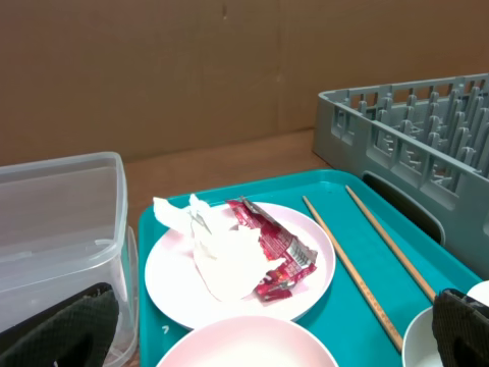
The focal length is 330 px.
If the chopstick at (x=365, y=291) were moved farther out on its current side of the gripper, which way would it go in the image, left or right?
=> right
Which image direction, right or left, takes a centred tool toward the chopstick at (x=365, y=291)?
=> right
